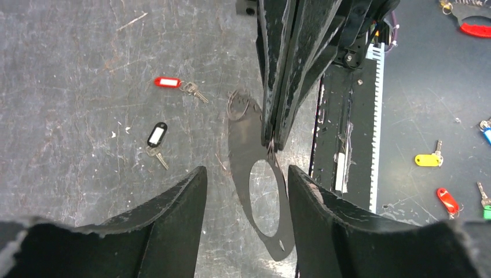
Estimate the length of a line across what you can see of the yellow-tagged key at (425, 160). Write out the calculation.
Real span ≈ 5.2 cm
Opposite edges: (414, 160), (441, 160)
Span in pixels = 441 - 414 = 27 px
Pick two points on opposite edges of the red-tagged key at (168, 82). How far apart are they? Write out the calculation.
Real span ≈ 4.9 cm
Opposite edges: (154, 81), (180, 83)
Span in pixels = √((180 - 154)² + (83 - 81)²) = 26 px
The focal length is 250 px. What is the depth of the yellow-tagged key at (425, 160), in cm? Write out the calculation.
Depth = focal length × real span / span in pixels = 250 × 5.2 / 27 = 48.1 cm
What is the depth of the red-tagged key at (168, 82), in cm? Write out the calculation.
Depth = focal length × real span / span in pixels = 250 × 4.9 / 26 = 47.1 cm
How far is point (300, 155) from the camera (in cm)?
45.9
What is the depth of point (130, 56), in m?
0.469
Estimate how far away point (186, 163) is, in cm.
43.2
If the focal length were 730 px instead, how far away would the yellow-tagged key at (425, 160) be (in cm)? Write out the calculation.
Depth = focal length × real span / span in pixels = 730 × 5.2 / 27 = 140.6 cm
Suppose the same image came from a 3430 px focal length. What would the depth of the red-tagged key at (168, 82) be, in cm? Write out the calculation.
Depth = focal length × real span / span in pixels = 3430 × 4.9 / 26 = 646.4 cm
